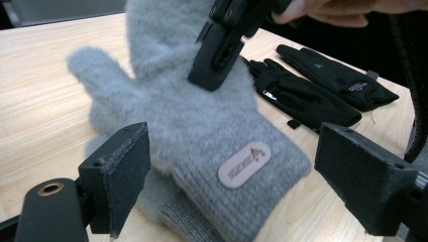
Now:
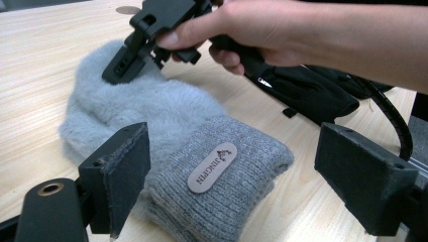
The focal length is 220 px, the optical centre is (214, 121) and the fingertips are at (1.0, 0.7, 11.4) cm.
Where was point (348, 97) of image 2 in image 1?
[351, 109]
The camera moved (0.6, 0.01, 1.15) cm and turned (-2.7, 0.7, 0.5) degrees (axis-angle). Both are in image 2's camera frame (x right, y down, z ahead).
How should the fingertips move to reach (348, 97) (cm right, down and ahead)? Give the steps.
Same point in image 1: (351, 109)
Lens distortion: small
Corrected for the turn = (351, 109) rotated by (2.7, -0.7, -0.5) degrees = (348, 98)
Shift in y = 98 − 97 = 1 px, too small to triangulate
Estimated depth ≈ 28.9 cm
Right of the camera ≈ 17.9 cm
Down from the camera ≈ -3.2 cm
Offset = (right, down, depth) − fingertips = (17.9, -3.2, 28.9) − (1.0, 0.7, 11.4) = (16.9, -3.9, 17.5) cm
Would the fingertips close on that exact spot? no
